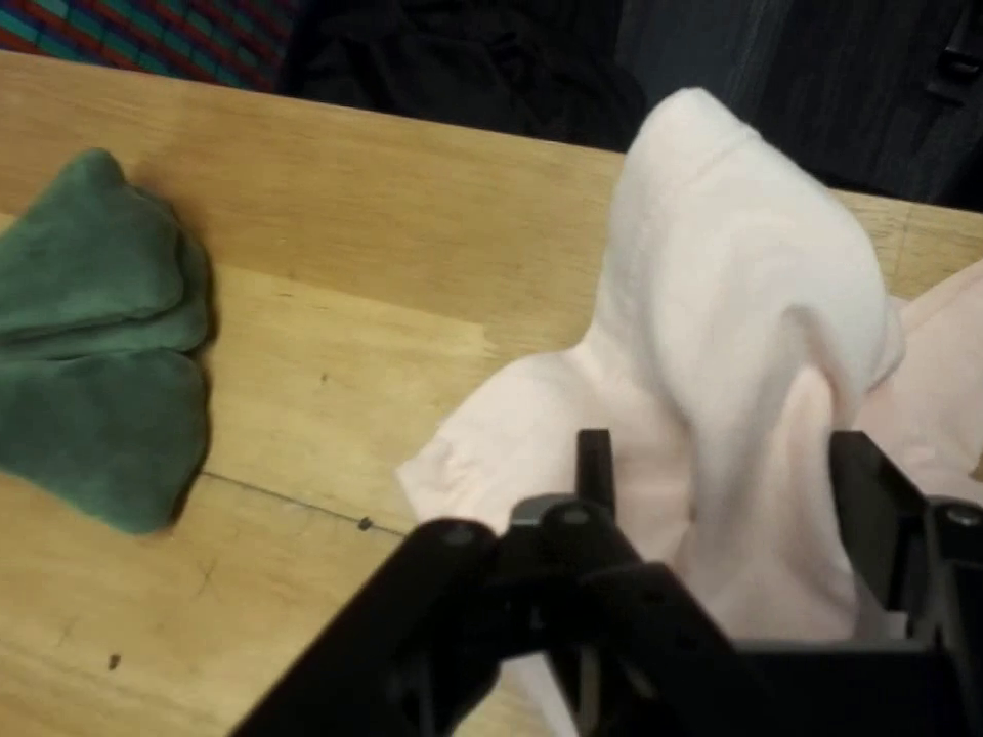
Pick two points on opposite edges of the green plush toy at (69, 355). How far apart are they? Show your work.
Real span ~ 11.8 cm
Endpoints: (61, 498), (82, 154)
Span in the image = sqrt((82 - 61)**2 + (498 - 154)**2) = 345 px
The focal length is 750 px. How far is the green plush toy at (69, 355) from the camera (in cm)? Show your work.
Depth = focal length * real span / span in the image = 750 * 11.8 / 345 = 25.7 cm
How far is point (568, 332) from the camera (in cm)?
24.9
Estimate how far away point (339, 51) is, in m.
1.26
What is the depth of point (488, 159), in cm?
26.1
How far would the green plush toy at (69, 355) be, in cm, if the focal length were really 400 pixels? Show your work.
Depth = focal length * real span / span in the image = 400 * 11.8 / 345 = 13.7 cm
